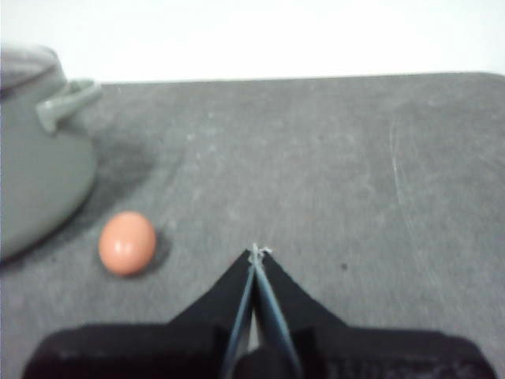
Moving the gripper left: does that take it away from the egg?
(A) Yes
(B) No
B
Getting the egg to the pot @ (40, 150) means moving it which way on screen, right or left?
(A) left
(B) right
A
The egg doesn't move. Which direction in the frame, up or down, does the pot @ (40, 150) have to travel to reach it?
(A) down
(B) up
A
